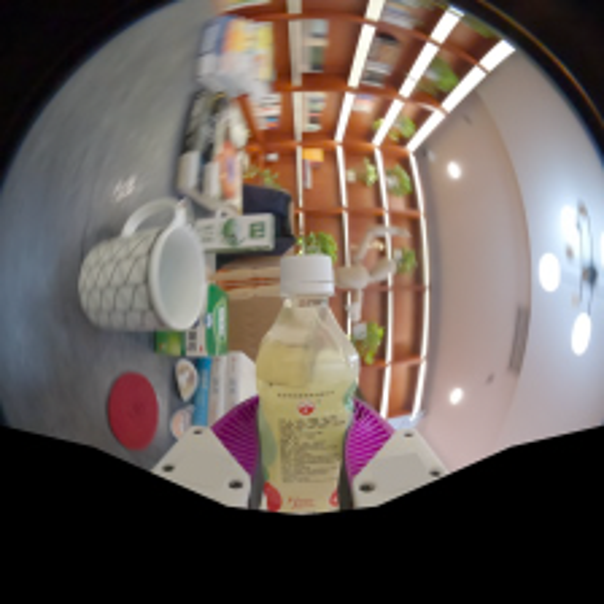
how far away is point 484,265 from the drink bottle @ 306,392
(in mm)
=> 2212 mm
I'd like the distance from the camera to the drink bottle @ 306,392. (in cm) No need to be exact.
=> 9 cm
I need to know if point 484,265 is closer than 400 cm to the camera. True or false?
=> True
